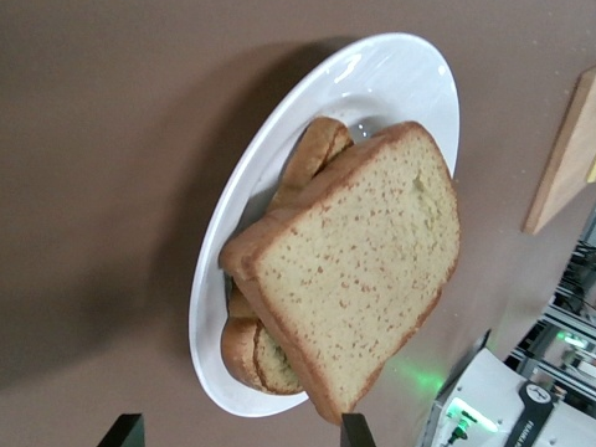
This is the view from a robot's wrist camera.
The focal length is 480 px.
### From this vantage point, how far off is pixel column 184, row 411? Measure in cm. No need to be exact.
Around 26 cm

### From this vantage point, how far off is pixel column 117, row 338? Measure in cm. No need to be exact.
Around 20 cm

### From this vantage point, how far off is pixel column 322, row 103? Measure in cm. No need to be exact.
Around 22 cm

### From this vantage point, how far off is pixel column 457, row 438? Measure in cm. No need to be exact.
Around 81 cm

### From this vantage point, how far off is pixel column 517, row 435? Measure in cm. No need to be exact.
Around 74 cm

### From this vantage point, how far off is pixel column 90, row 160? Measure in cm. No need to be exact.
Around 16 cm

